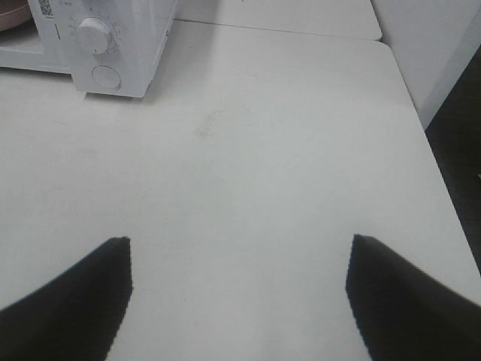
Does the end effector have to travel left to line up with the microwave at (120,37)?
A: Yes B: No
A: Yes
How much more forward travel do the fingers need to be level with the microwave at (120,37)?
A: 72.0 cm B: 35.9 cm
B: 35.9 cm
